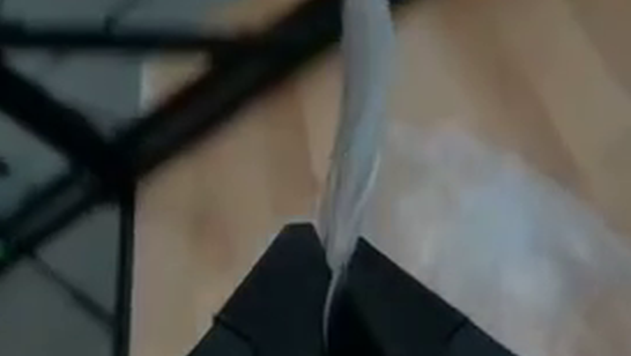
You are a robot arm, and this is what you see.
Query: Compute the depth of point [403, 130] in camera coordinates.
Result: 55.1cm
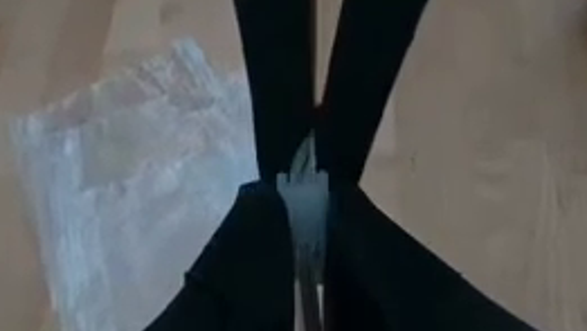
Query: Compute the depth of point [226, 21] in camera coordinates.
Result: 53.8cm
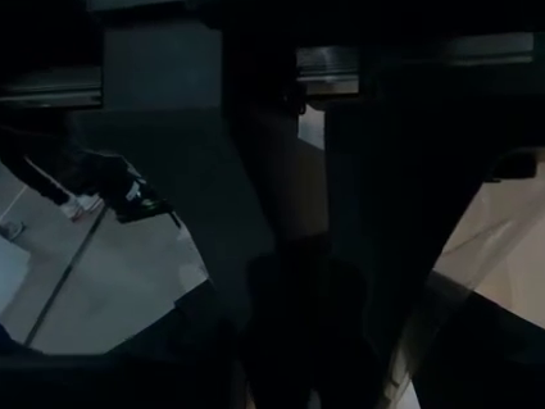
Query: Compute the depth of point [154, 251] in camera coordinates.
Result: 202.4cm
